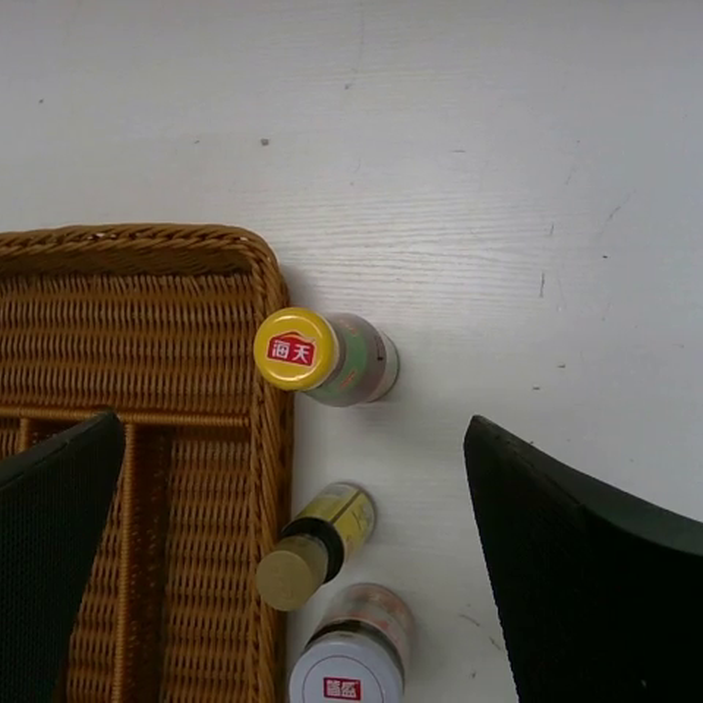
Along the camera's viewing axis, the wicker tray located at x=50, y=325 is 46.3 centimetres out.
The pale lid located at x=292, y=571 is approximately 2.5 centimetres in width.
Tip to tip, the pale lid located at x=292, y=571 measures about 3.7 centimetres.
The distance separating the pale lid located at x=292, y=571 and the stray jar located at x=334, y=358 is roughly 10.3 centimetres.
